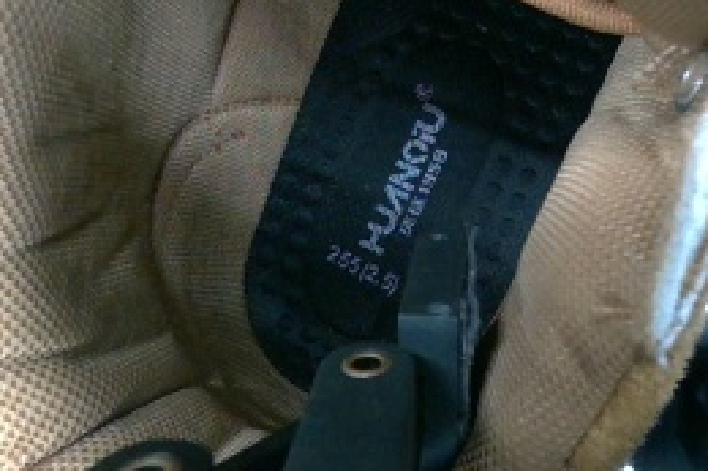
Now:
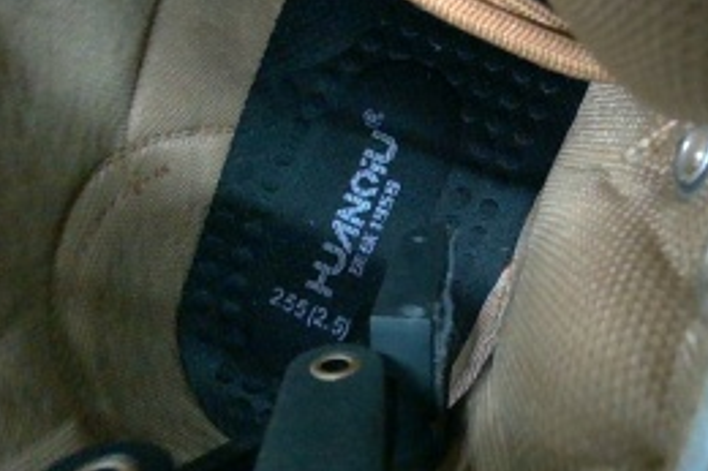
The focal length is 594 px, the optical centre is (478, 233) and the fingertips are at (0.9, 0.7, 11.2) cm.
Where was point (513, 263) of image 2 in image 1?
[540, 216]
